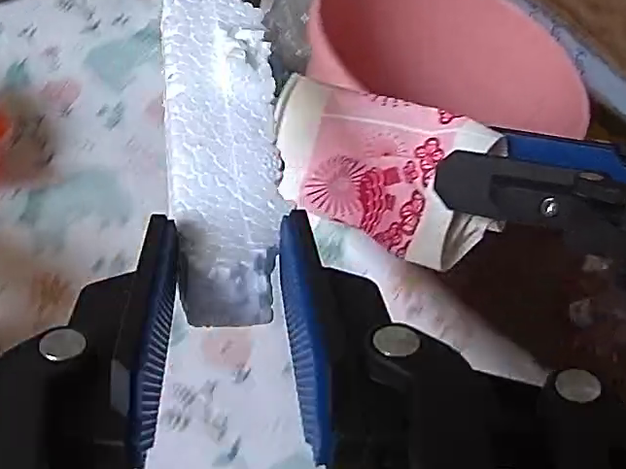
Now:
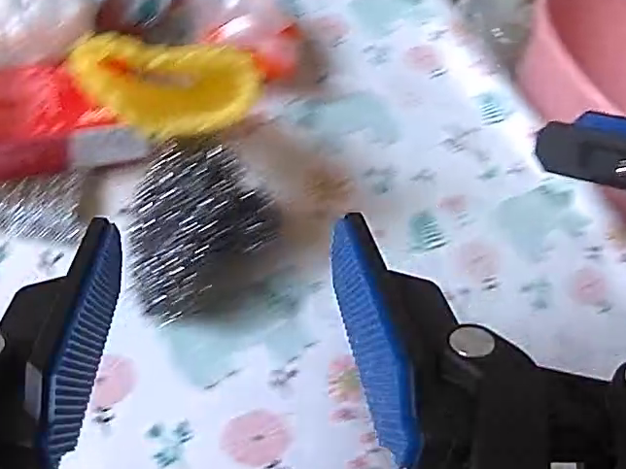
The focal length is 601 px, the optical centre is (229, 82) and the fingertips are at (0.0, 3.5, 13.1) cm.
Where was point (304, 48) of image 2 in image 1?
[27, 130]
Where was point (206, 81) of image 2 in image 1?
out of view
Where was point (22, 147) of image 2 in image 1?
out of view
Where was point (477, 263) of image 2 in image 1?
[227, 351]
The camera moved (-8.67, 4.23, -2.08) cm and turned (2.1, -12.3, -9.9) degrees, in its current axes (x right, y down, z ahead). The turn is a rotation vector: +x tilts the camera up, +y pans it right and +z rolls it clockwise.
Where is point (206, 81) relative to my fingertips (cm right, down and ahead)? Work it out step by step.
In image 1: out of view, so can't triangulate
Depth by eye ≈ 19.0 cm
Right of the camera = (x − centre x) × depth / focal length = (206 − 229) × 19.0 / 601 = -0.7 cm
Down from the camera = (y − centre y) × depth / focal length = (81 − 82) × 19.0 / 601 = 0.0 cm
From the fingertips = (right, down, depth) − fingertips = (-0.7, 0.0, 19.0) − (0.0, 3.5, 13.1) = (-0.7, -3.5, 5.9) cm
Between the fingers? no
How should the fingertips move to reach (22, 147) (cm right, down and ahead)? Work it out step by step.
In image 1: out of view, so can't triangulate
Depth by eye ≈ 22.8 cm
Right of the camera ≈ -8.2 cm
Down from the camera ≈ 2.6 cm
From the fingertips = (right, down, depth) − fingertips = (-8.2, 2.6, 22.8) − (0.0, 3.5, 13.1) = (-8.2, -0.9, 9.7) cm
Between the fingers? no
